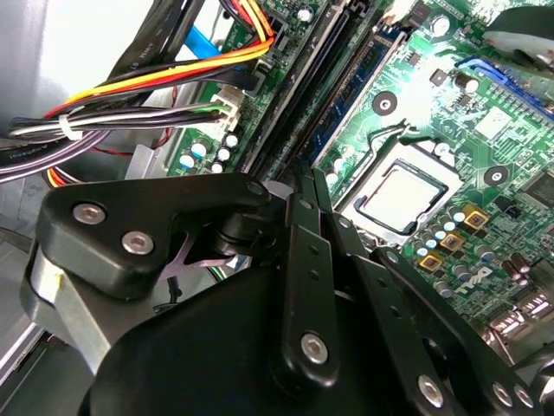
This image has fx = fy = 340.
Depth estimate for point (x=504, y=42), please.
It's about 119 millimetres away.

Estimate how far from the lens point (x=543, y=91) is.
Around 126 millimetres.

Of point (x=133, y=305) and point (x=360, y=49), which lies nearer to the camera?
Point (x=133, y=305), it seems.

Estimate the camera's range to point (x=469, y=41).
Estimated at 150 millimetres.

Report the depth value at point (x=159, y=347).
Close to 58 millimetres.

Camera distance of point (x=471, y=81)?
151 millimetres or so.

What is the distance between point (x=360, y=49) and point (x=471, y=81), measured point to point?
51 millimetres or so.

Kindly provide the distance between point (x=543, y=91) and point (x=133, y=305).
Best guess: 154 millimetres.

